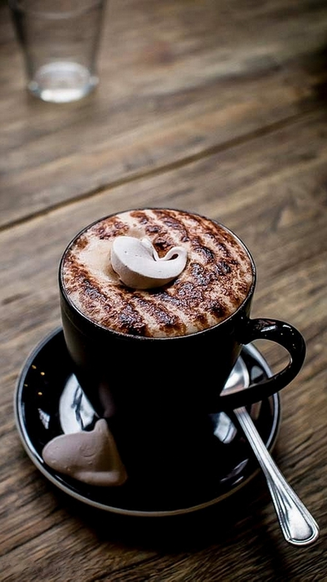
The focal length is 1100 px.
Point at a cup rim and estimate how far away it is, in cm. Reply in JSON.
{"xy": [152, 337], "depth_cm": 50.8}
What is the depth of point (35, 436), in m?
0.571
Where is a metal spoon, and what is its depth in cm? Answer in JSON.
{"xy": [276, 479], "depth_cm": 54.3}
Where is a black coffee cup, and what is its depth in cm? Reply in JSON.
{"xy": [169, 376], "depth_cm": 52.7}
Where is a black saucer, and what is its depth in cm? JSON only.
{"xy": [73, 414], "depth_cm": 58.9}
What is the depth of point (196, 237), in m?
0.556
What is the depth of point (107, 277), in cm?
53.4
